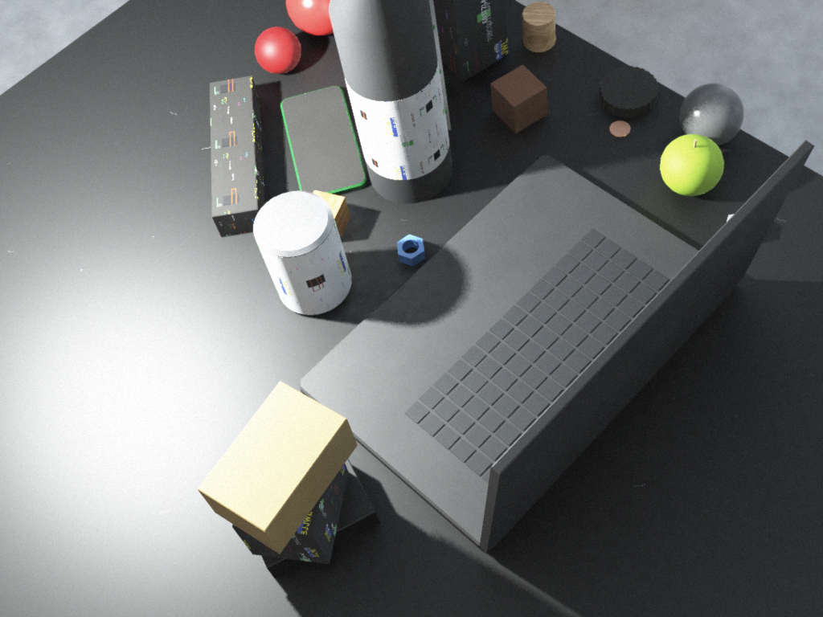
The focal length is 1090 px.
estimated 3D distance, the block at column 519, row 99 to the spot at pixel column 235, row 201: 31.0 cm
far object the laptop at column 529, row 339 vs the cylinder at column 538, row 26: the cylinder
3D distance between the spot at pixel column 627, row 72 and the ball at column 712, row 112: 13.0 cm
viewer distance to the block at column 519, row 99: 112.7 cm
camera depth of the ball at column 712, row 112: 106.9 cm
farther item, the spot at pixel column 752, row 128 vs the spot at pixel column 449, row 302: the spot at pixel column 752, row 128
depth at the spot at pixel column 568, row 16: 226.4 cm
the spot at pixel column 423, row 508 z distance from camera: 95.3 cm
